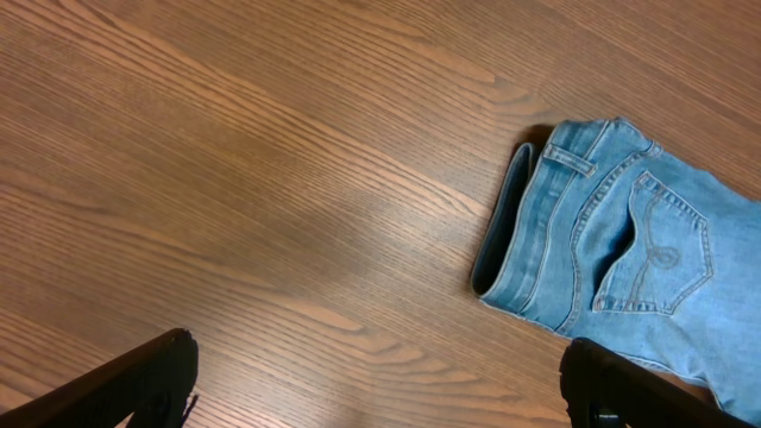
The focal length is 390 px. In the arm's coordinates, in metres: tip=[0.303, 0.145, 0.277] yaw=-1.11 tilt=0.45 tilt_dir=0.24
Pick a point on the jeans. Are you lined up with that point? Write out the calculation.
Jeans: at (620, 260)
Going straight down, the gripper lands at: (349, 245)
Error right in the image ~ 0.268 m
Error up in the image ~ -0.013 m
Image right, in the arm's axes = (cos(yaw), sin(yaw)) = (cos(-1.11), sin(-1.11)) = (0.445, -0.896)
Image up, in the arm's axes = (-sin(yaw), cos(yaw)) = (0.896, 0.445)
Move = error right * image right + error up * image up = 0.268 * (0.445, -0.896) + (-0.013) * (0.896, 0.445) = (0.108, -0.246) m
Target = tip + move = (0.303, 0.145) + (0.108, -0.246) = (0.411, -0.101) m
Length of the move = sqrt(0.108**2 + (-0.246)**2) = 0.269 m
Lined up (within 0.02 m)? 0.269 >= 0.02, so no
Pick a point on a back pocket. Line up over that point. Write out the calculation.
Back pocket: at (661, 269)
Going straight down, the gripper lands at: (349, 245)
Error right in the image ~ 0.319 m
Error up in the image ~ -0.022 m
Image right, in the arm's axes = (cos(yaw), sin(yaw)) = (cos(-1.11), sin(-1.11)) = (0.445, -0.896)
Image up, in the arm's axes = (-sin(yaw), cos(yaw)) = (0.896, 0.445)
Move = error right * image right + error up * image up = 0.319 * (0.445, -0.896) + (-0.022) * (0.896, 0.445) = (0.122, -0.296) m
Target = tip + move = (0.303, 0.145) + (0.122, -0.296) = (0.425, -0.151) m
Length of the move = sqrt(0.122**2 + (-0.296)**2) = 0.320 m
Already lined up (within 0.02 m)? 0.320 >= 0.02, so no
